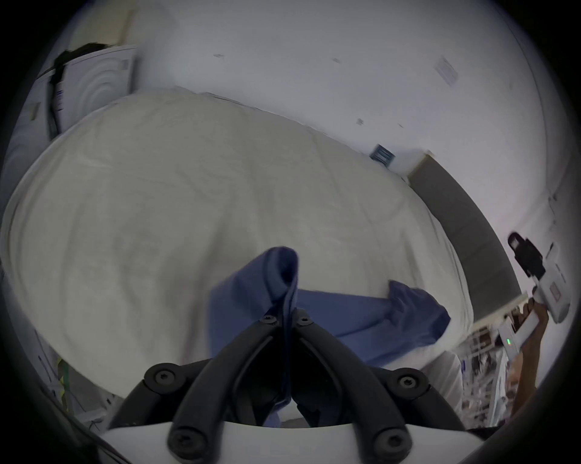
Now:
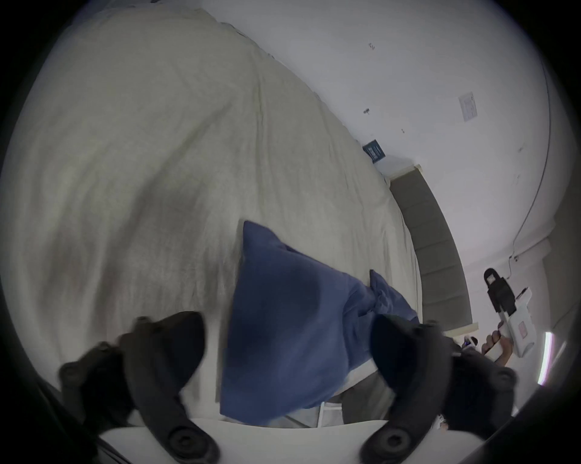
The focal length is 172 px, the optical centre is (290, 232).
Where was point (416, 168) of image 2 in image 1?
[427, 154]
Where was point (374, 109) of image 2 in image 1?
[364, 116]
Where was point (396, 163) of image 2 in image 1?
[407, 157]
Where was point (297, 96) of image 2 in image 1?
[289, 146]
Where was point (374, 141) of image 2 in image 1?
[378, 146]
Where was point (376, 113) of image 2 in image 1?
[368, 119]
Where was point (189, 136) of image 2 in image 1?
[216, 236]
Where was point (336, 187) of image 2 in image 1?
[339, 222]
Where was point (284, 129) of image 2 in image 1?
[282, 193]
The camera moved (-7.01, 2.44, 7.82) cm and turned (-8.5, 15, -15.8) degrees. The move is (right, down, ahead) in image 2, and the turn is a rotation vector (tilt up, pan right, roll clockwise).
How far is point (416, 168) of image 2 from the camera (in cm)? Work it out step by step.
In image 1: (427, 154)
Lens distortion: too large to triangulate
Depth ≈ 106.3 cm
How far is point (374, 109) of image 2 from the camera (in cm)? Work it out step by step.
In image 1: (364, 116)
Lens distortion: too large to triangulate
Depth ≈ 82.4 cm
